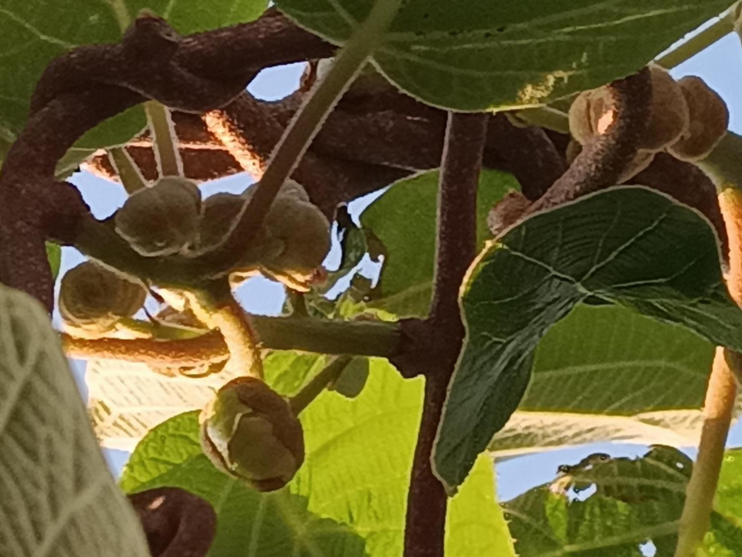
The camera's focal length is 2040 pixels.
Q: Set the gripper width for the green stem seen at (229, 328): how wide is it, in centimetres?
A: The real-world width of the green stem seen at (229, 328) is close to 0.4 centimetres.
